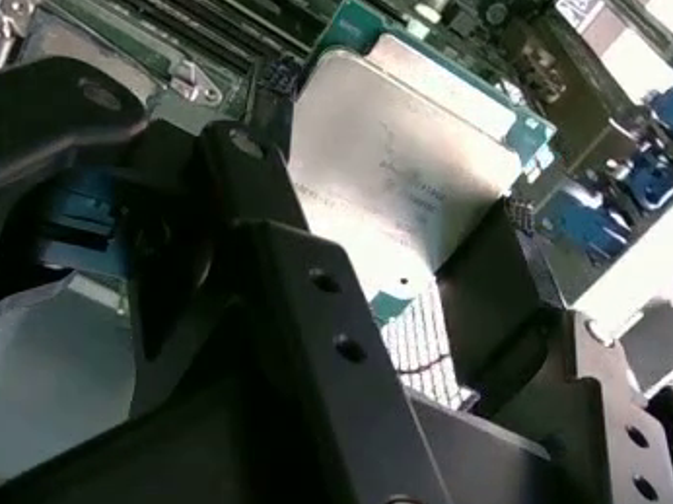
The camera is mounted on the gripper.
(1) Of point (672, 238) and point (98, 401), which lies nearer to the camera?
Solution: point (672, 238)
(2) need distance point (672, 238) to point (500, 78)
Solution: 136 millimeters
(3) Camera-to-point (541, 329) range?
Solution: 132 millimeters
